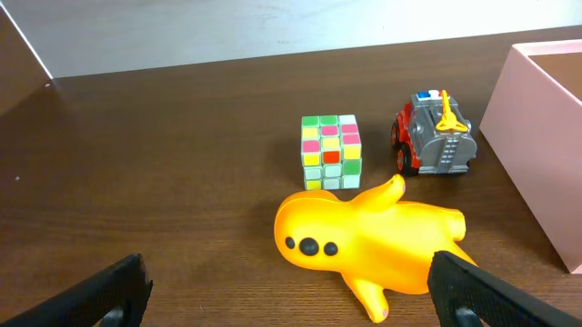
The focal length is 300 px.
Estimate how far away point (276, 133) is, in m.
0.395
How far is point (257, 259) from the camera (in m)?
0.261
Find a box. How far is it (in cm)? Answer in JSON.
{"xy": [532, 119], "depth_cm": 25.8}
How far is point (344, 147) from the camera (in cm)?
27.3
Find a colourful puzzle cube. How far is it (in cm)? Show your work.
Pixel: (330, 132)
Opposite edges: (301, 152), (360, 152)
Size in the image = 360 - 301 = 59 px
Actual size ≈ 5.5 cm
Distance = focal length × actual size / size in the image = 300 × 5.5 / 59 = 28.0 cm
